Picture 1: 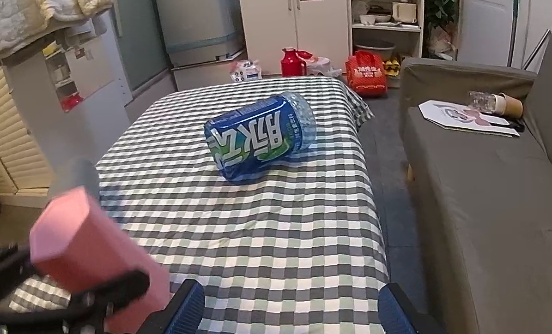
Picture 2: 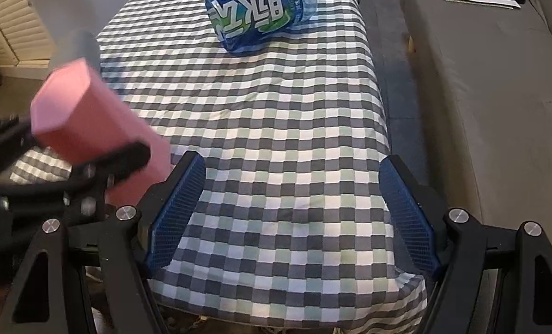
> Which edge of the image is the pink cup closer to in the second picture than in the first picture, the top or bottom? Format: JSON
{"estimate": "top"}
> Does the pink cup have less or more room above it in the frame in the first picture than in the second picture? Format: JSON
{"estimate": "more"}
